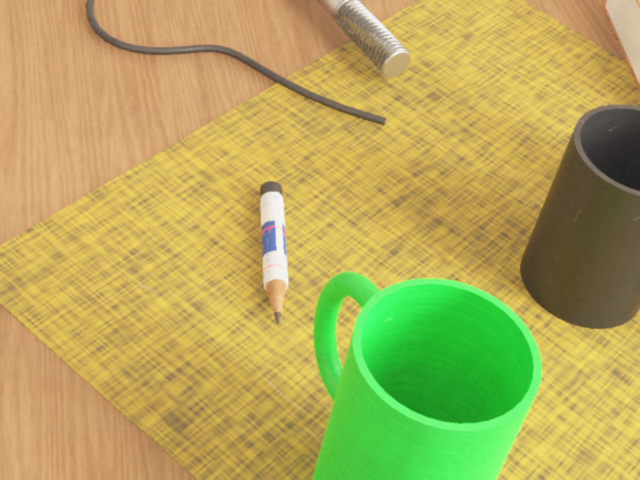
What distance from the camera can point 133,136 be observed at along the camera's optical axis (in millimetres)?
641

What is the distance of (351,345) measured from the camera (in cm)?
42.7

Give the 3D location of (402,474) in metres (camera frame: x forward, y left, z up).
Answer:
(0.428, -0.030, -0.084)

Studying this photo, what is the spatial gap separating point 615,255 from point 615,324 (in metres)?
0.05

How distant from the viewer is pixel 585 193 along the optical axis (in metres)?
0.55

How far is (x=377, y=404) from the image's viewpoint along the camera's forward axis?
41.3cm

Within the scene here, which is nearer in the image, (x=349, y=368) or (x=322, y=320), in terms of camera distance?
(x=349, y=368)

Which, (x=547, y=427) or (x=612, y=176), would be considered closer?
(x=547, y=427)

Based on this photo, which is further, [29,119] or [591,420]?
[29,119]

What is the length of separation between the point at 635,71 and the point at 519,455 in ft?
1.03

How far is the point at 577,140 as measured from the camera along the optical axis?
0.55 meters

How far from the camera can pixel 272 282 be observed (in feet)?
1.87

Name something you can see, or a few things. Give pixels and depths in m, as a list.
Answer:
- bolt (368,35): 0.698 m
- mug (428,372): 0.489 m

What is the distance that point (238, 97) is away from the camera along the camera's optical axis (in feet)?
2.22

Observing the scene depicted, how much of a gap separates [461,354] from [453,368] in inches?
0.39

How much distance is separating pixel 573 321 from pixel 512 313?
6.13 inches

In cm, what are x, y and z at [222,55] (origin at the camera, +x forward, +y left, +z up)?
(70.1, 5.7, 10.9)

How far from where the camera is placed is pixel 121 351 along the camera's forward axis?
54.0cm
